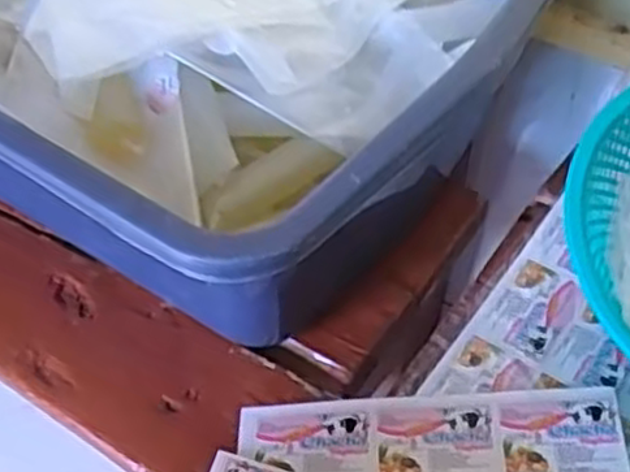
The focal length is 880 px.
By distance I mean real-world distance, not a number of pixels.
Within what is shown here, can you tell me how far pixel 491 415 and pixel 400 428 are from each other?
0.05m

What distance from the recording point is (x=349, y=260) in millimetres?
549

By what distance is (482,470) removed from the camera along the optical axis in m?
0.46

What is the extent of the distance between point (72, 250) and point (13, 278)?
4.1cm

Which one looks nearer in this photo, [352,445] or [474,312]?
[352,445]

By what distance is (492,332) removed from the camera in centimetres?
51.6

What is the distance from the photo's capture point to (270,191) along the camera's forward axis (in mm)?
501

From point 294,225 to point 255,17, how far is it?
0.18 m

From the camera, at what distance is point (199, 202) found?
495mm

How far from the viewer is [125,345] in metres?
0.54

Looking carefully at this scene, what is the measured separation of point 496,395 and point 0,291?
316 millimetres

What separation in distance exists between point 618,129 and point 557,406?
0.16 metres

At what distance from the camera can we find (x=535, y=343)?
1.677ft

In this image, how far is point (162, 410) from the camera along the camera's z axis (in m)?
0.51

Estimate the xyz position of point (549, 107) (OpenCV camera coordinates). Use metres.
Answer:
(0.172, -0.094, 0.641)

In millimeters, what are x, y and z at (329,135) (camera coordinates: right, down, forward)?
(9, -58, 511)

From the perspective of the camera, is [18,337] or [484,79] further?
[18,337]

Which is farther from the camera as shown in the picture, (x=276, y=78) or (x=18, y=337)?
(x=18, y=337)

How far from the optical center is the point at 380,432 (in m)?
0.48

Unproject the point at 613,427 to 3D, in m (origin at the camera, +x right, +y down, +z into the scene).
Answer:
(0.161, 0.103, 0.470)

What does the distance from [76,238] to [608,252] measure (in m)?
0.34
